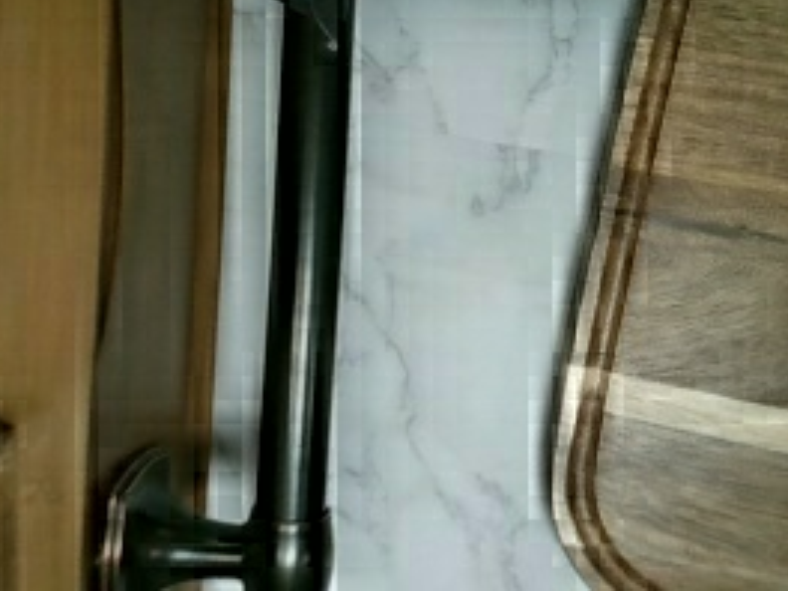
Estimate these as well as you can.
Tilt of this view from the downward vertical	7°
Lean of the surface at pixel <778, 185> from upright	90°
